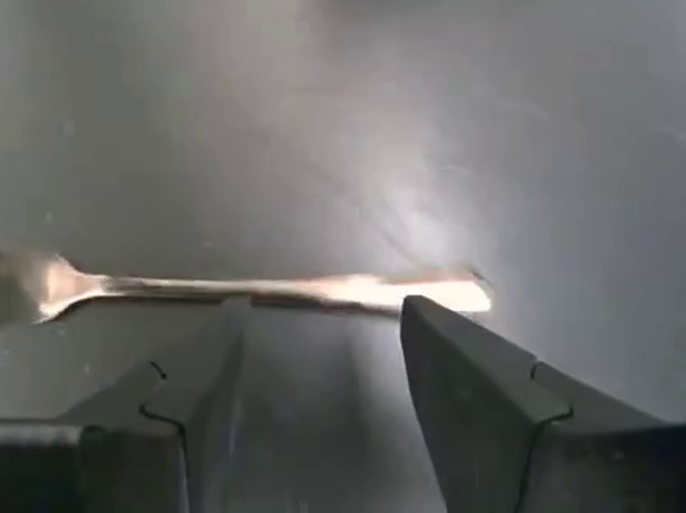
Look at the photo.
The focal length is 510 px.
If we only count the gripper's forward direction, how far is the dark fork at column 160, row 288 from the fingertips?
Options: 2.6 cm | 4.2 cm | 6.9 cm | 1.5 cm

4.2 cm

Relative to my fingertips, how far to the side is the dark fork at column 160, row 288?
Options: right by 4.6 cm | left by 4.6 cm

left by 4.6 cm

